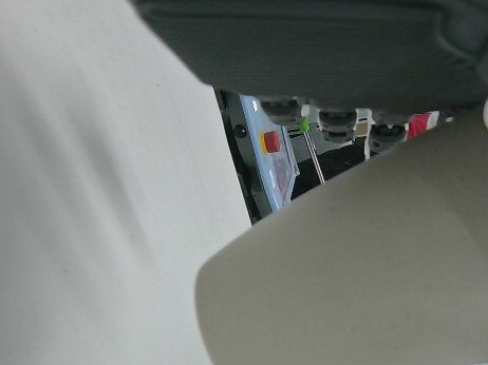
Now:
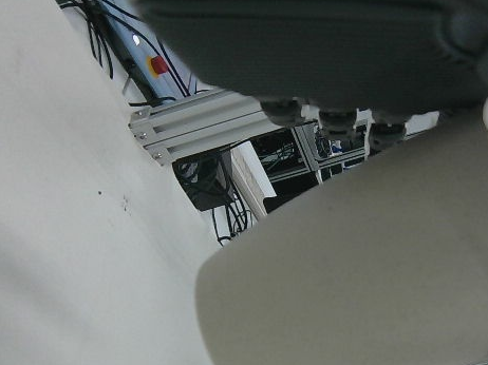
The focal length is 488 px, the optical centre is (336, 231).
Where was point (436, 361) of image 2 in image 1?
moved
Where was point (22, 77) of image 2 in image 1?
hidden
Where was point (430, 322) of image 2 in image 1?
moved
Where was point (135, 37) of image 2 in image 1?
hidden
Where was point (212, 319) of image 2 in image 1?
moved
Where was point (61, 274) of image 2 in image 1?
out of view
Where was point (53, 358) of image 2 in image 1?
out of view
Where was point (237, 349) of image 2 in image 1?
moved
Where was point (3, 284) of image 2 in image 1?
out of view
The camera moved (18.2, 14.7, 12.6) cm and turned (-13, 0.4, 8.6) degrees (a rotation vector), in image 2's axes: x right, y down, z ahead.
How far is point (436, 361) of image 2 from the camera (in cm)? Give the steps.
Match in image 1: it moved, so can't triangulate
Depth by eye ≈ 12.4 cm
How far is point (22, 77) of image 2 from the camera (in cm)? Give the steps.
Match in image 1: hidden, so can't triangulate
Depth by eye ≈ 41.6 cm
